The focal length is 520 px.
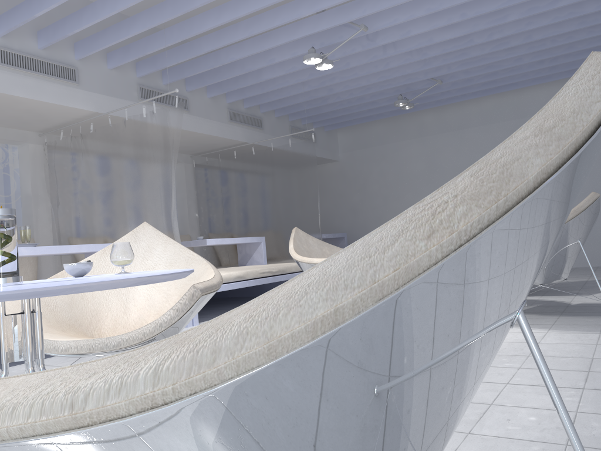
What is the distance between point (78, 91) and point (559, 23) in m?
4.65

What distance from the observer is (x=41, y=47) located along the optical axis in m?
4.44

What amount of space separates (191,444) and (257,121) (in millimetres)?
6834

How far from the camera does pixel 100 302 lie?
7.64ft

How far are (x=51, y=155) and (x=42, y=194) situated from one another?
1.39 feet

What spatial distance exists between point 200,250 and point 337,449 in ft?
23.1

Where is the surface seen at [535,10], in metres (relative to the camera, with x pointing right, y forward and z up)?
(2.08, 4.60, 1.89)

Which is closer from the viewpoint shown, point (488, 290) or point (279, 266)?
point (488, 290)

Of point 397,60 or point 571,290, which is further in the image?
point 397,60

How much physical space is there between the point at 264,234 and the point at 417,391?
621 cm

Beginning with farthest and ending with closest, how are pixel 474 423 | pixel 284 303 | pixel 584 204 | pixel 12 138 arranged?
pixel 12 138, pixel 584 204, pixel 474 423, pixel 284 303

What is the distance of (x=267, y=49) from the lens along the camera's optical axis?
4.89 metres

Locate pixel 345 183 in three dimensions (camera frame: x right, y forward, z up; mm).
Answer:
(776, 8882, 716)

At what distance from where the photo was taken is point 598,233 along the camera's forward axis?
686cm

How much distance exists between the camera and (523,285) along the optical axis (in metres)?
0.55

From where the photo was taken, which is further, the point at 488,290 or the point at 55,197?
the point at 55,197

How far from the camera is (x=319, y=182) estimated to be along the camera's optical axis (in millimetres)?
9166

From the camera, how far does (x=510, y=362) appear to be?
2.25 m

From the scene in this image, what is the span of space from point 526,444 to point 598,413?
350 mm

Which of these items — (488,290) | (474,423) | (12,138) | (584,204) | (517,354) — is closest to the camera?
(488,290)

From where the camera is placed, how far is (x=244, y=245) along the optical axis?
21.8 ft

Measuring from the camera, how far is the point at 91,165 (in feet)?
16.4

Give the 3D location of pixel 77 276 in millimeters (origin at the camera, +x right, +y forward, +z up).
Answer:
(-664, 1551, -153)
